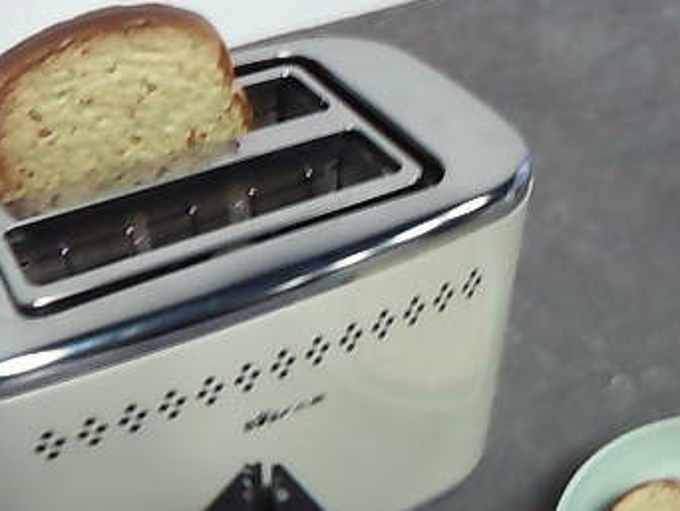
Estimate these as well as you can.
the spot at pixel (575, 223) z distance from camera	608 mm.
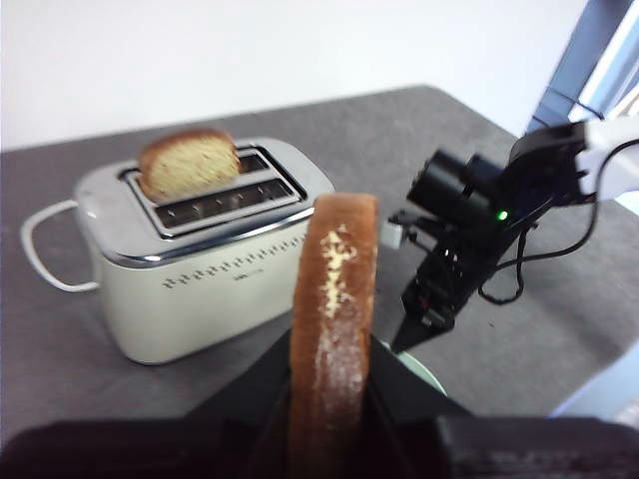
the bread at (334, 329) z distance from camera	88 mm.
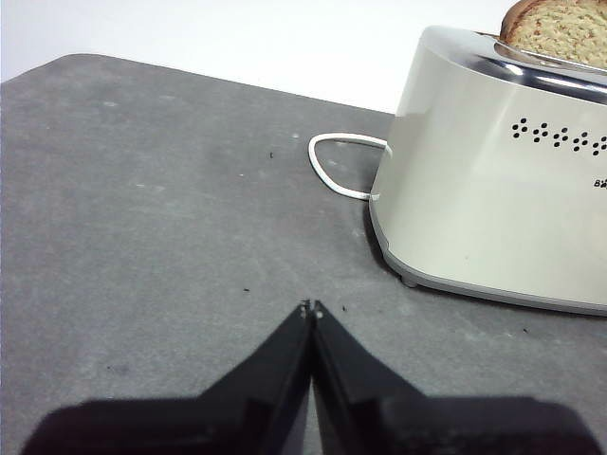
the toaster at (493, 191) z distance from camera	288 mm.
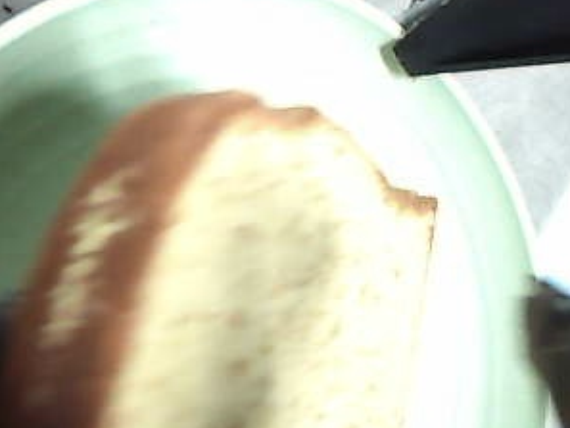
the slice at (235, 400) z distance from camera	106 mm.
